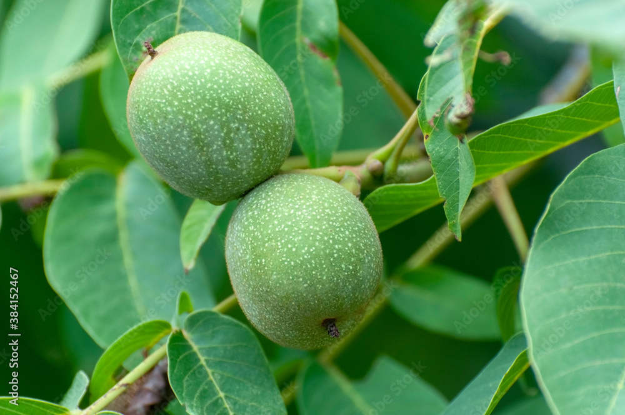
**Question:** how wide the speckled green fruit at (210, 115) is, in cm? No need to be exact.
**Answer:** 4 centimetres

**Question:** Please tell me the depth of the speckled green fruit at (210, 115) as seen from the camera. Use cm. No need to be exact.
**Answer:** 21 centimetres

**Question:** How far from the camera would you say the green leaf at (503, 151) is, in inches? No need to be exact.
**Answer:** 9 inches

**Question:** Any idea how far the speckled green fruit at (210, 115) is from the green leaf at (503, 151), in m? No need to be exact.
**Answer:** 0.07 metres

